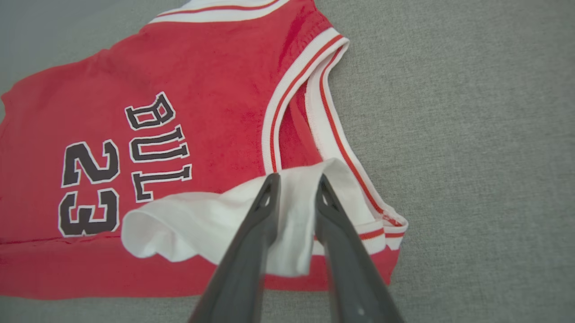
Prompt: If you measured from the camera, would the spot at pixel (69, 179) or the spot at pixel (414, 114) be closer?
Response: spot at pixel (414, 114)

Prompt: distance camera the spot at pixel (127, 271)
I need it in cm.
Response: 17

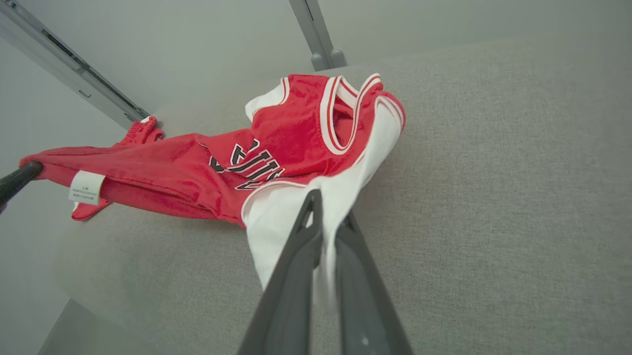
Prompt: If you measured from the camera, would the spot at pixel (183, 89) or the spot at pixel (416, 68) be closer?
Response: spot at pixel (416, 68)

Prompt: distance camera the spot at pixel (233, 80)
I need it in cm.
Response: 94

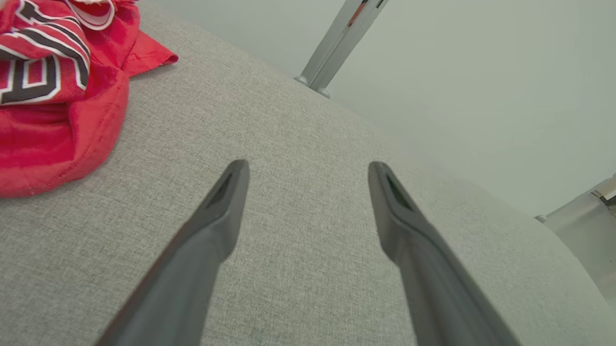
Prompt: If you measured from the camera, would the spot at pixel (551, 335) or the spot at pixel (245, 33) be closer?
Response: spot at pixel (551, 335)

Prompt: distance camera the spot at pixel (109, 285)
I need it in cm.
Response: 15

